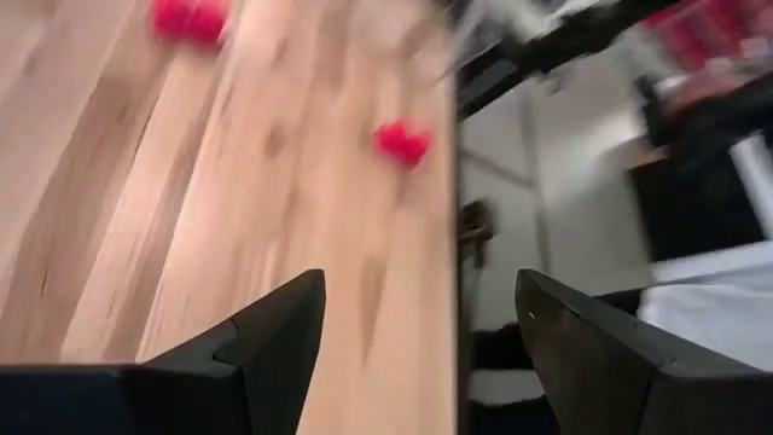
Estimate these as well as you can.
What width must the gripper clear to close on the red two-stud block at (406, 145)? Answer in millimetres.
38

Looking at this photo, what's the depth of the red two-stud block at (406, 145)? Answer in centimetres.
48.4

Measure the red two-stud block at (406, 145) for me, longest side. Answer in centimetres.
6.3

